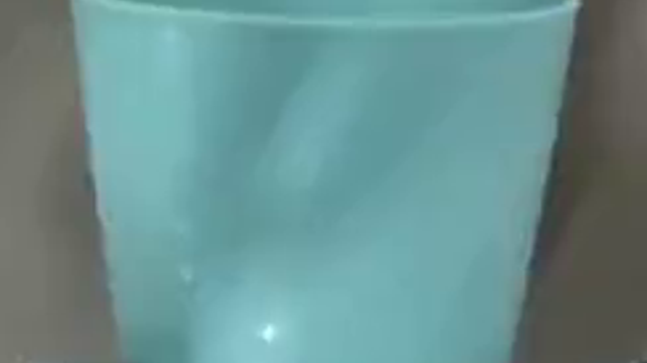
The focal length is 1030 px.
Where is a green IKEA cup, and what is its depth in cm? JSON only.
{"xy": [322, 136], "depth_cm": 12.7}
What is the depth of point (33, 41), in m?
0.198
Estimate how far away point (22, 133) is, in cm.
19.9
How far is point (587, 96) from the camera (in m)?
0.185
